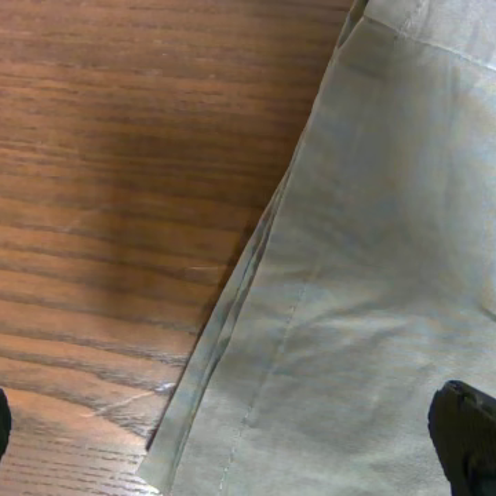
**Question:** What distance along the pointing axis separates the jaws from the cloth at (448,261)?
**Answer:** 7.5 centimeters

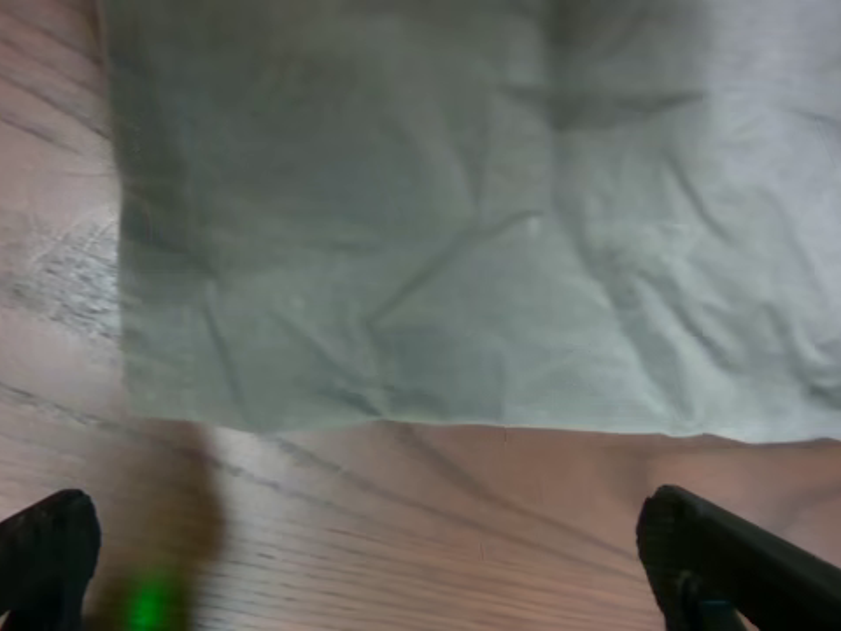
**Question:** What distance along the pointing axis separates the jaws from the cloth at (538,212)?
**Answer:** 9.4 centimeters

